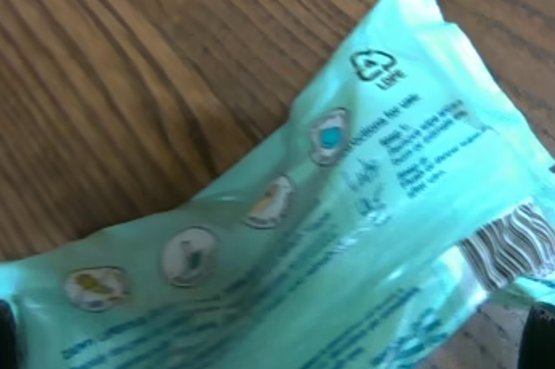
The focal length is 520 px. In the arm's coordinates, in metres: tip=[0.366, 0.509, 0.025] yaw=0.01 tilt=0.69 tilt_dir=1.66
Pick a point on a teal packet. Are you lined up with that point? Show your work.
Teal packet: pixel (244, 312)
Where the gripper would land, going straight down: (265, 331)
Gap right in the image ≈ -0.004 m
Gap up in the image ≈ 0.003 m
Image right, in the arm's axes = (cos(yaw), sin(yaw)) = (cos(0.01), sin(0.01)) = (1.000, 0.010)
Image up, in the arm's axes = (-sin(yaw), cos(yaw)) = (-0.010, 1.000)
Move = gap right * image right + gap up * image up = -0.004 * (1.000, 0.010) + 0.003 * (-0.010, 1.000) = (-0.004, 0.003) m
New position = tip + move = (0.366, 0.509) + (-0.004, 0.003) = (0.362, 0.512) m
Length of the move = sqrt((-0.004)^2 + 0.003^2) = 0.005 m
Lined up (within 0.02 m)? 0.005 < 0.02, so yes
